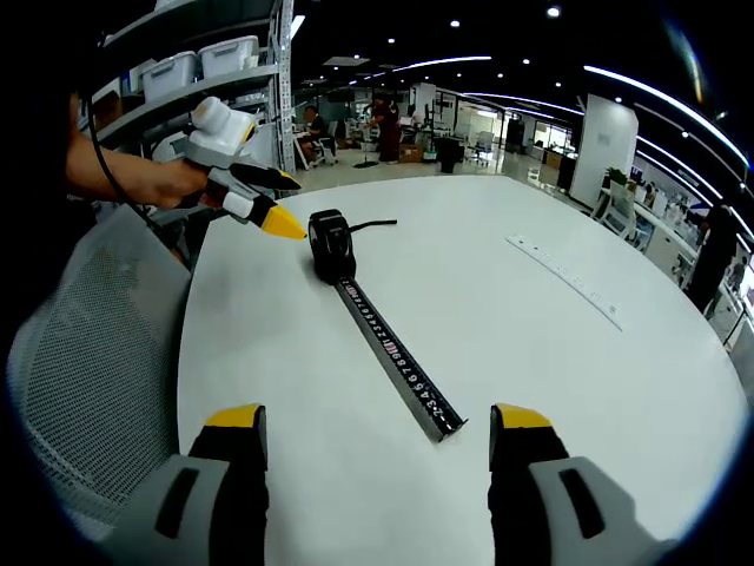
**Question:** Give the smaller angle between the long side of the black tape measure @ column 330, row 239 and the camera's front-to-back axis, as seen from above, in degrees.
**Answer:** 30°

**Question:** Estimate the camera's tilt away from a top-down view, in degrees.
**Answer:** 52°

